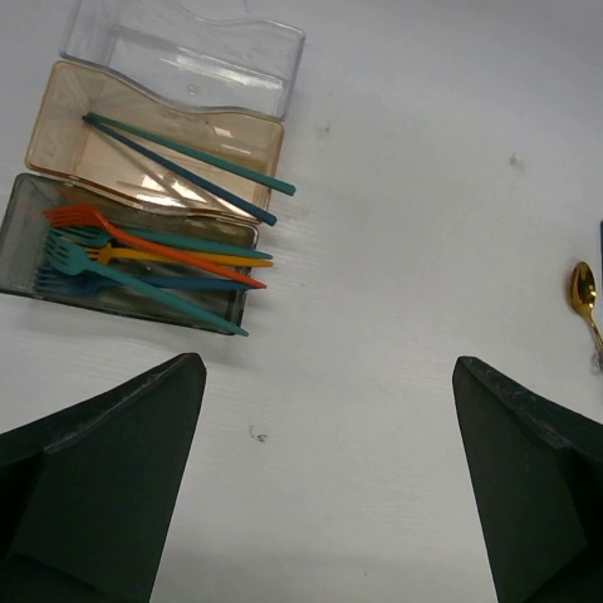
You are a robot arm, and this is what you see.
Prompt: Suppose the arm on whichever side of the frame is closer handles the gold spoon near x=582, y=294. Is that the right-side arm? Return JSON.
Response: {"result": "yes"}

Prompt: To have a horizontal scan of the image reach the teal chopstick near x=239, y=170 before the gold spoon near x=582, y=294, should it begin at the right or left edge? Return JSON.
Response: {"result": "left"}

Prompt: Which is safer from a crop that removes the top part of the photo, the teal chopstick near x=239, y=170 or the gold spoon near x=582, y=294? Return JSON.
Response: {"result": "the gold spoon"}

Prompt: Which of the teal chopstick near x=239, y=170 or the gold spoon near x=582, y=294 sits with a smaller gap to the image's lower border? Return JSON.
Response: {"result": "the gold spoon"}

